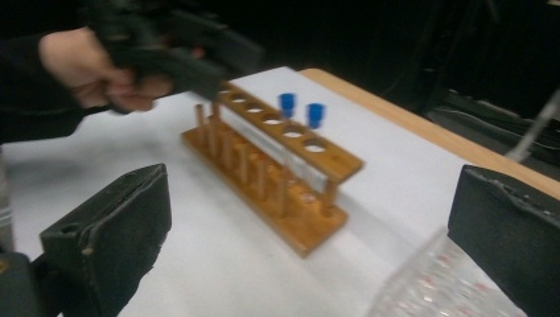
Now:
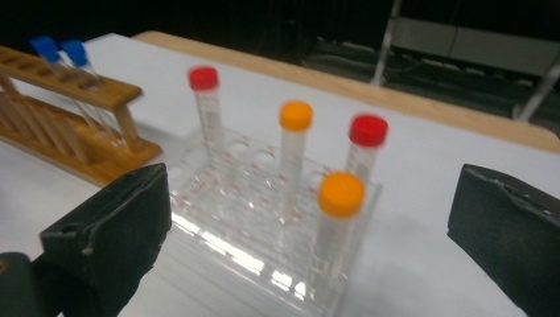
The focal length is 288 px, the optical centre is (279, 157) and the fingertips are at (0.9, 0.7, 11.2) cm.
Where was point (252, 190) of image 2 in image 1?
out of view
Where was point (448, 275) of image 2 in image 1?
out of view
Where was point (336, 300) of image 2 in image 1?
out of view
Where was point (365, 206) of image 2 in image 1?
out of view
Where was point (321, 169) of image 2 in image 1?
out of view
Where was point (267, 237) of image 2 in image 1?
out of view
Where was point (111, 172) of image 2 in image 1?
[303, 233]
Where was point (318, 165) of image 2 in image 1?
out of view
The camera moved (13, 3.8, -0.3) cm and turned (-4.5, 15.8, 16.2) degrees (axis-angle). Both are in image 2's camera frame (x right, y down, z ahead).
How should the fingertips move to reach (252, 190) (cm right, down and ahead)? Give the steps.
In image 1: out of view, so can't triangulate
Depth ≈ 19.8 cm
Right of the camera = (x - centre x) · depth / focal length = (252 - 279) · 19.8 / 288 = -1.9 cm
Down from the camera = (y - centre y) · depth / focal length = (190 - 157) · 19.8 / 288 = 2.3 cm
Offset = (right, down, depth) - fingertips = (-1.9, 2.3, 19.8) - (0.9, 0.7, 11.2) = (-2.8, 1.6, 8.6) cm
If I closed now, would that point be between the fingertips? no
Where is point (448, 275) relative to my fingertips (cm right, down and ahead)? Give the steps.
In image 1: out of view, so can't triangulate
Depth ≈ 22.5 cm
Right of the camera = (x - centre x) · depth / focal length = (448 - 279) · 22.5 / 288 = 13.2 cm
Down from the camera = (y - centre y) · depth / focal length = (275 - 157) · 22.5 / 288 = 9.2 cm
Offset = (right, down, depth) - fingertips = (13.2, 9.2, 22.5) - (0.9, 0.7, 11.2) = (12.3, 8.5, 11.3) cm
If I closed now, would that point be between the fingertips? no
